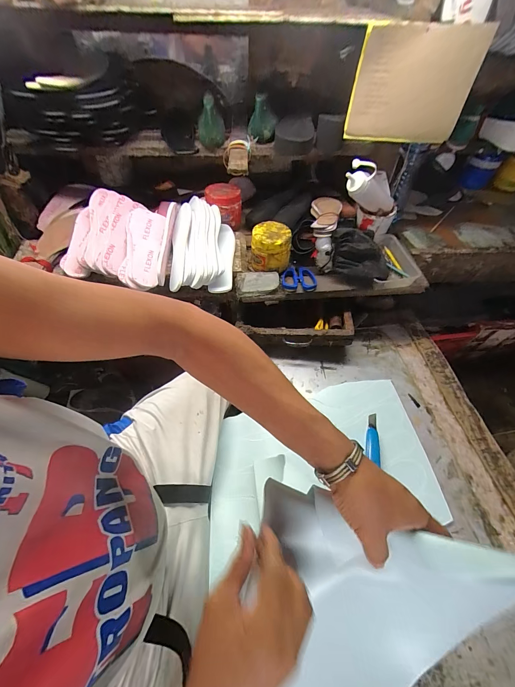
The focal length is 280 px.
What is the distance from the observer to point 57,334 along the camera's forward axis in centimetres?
23.0

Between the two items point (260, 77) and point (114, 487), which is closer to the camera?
point (114, 487)

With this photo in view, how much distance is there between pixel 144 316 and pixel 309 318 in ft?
1.903

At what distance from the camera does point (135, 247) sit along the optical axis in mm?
667

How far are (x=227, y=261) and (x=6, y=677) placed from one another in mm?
639

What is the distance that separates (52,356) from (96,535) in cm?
19.1

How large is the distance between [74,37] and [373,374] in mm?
1183

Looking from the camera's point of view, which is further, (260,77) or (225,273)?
(260,77)

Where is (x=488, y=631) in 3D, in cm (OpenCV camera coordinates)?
(37.1, 46.4, 45.3)

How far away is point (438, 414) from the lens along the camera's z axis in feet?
2.227

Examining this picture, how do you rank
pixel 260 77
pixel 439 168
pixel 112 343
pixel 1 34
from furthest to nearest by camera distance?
pixel 439 168
pixel 260 77
pixel 1 34
pixel 112 343

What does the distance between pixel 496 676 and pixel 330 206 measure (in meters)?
0.952

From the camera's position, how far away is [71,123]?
62.5 centimetres

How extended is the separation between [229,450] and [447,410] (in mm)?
532

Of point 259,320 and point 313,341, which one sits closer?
point 313,341

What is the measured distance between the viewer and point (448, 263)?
783 mm

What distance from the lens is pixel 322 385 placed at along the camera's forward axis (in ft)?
2.310

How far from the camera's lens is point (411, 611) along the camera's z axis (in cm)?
33.5

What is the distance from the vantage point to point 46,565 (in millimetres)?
230

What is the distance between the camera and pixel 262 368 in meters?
0.332

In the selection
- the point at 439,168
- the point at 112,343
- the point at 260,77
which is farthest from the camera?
the point at 439,168

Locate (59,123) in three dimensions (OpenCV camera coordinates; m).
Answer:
(-0.445, -0.494, 0.634)

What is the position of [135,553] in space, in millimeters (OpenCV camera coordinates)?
(-140, 241, 323)
